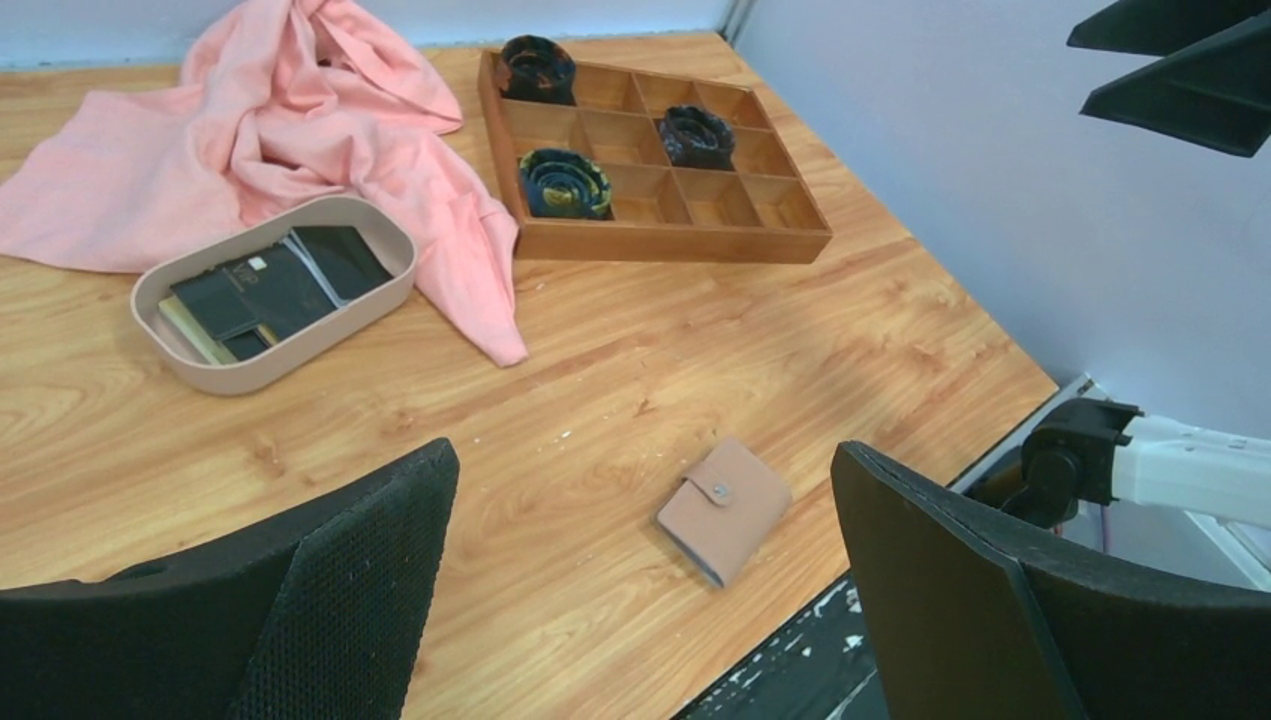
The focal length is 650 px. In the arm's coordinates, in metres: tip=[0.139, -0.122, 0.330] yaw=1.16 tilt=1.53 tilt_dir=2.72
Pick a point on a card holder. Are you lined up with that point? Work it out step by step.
Card holder: pixel (721, 513)
Spot straight below the gripper: (479, 698)
Offset right in the picture ~ 0.157 m
Offset up in the picture ~ 0.137 m
Picture right, in the arm's axes = (cos(yaw), sin(yaw)) = (cos(1.16), sin(1.16)) = (0.399, 0.917)
Picture up, in the arm's axes = (-sin(yaw), cos(yaw)) = (-0.917, 0.399)
Move = offset right * picture right + offset up * picture up = 0.157 * (0.399, 0.917) + 0.137 * (-0.917, 0.399) = (-0.063, 0.199) m
Goal = tip + move = (0.139, -0.122) + (-0.063, 0.199) = (0.076, 0.077) m
Distance to move = sqrt((-0.063)**2 + 0.199**2) = 0.209 m
Lined up (within 0.02 m)? 0.209 >= 0.02, so no
